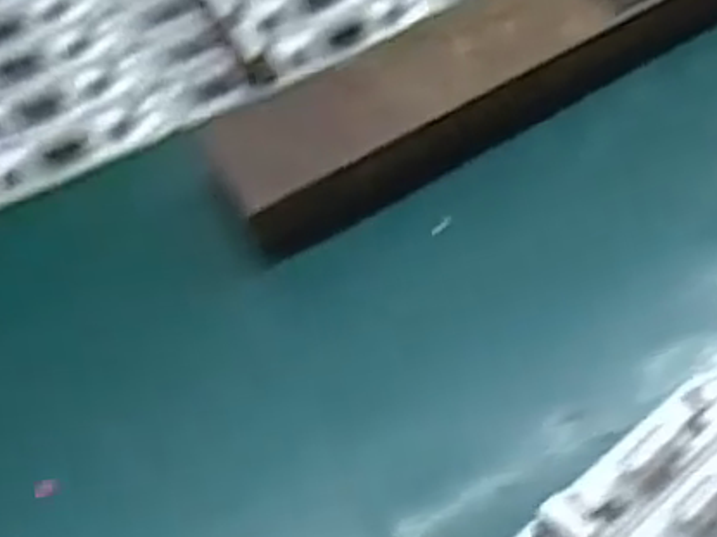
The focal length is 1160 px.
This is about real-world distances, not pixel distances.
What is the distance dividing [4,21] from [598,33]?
0.513 feet

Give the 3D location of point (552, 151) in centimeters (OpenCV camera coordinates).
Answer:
(4.9, -3.0, 28.8)

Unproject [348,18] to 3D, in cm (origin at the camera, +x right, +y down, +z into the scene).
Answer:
(-0.2, -6.6, 31.5)

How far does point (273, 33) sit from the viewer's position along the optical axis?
31.1cm

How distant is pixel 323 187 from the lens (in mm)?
272

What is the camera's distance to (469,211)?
283mm

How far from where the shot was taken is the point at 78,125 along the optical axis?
305mm

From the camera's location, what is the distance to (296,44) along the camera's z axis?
311 millimetres

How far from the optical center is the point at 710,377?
0.25 metres

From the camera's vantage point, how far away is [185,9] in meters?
0.32

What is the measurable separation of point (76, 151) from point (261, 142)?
5.2 cm

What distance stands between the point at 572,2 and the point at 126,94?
116 millimetres

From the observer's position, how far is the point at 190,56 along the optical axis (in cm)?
31.6

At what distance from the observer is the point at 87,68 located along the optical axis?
316mm

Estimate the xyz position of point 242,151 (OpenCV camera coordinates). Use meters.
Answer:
(-0.026, -0.027, 0.276)

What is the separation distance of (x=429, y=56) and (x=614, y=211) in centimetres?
5.9
